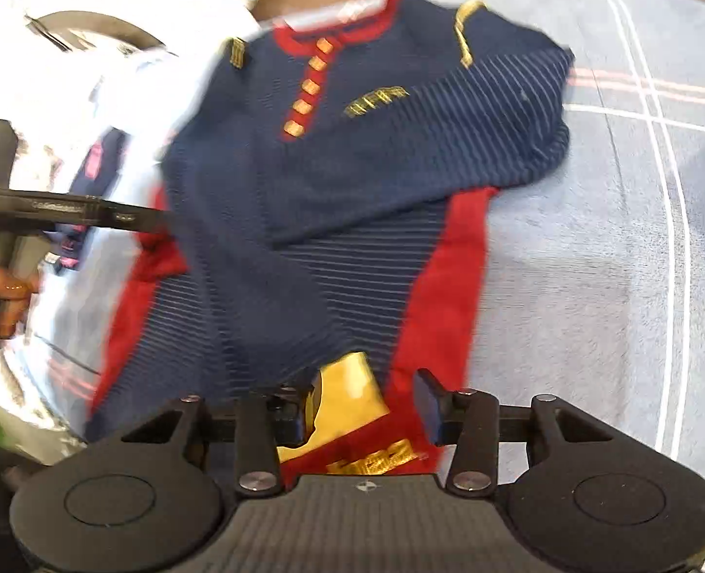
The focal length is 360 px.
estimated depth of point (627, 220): 182mm
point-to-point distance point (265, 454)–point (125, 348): 321mm
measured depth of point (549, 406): 81mm
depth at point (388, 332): 215mm
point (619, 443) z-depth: 56mm
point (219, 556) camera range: 38mm
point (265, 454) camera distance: 65mm
